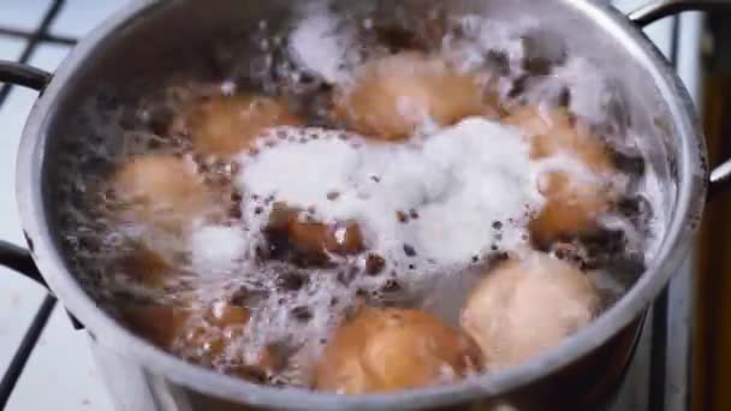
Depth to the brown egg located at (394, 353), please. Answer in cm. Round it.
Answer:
50 centimeters.
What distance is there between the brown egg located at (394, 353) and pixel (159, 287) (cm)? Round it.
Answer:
10 centimeters.
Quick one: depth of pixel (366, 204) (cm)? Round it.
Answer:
57 centimeters.
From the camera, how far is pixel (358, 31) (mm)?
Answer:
630 millimeters.
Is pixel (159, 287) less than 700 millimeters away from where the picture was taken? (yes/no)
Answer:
Yes.
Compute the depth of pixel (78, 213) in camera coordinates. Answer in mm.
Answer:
558 millimeters.
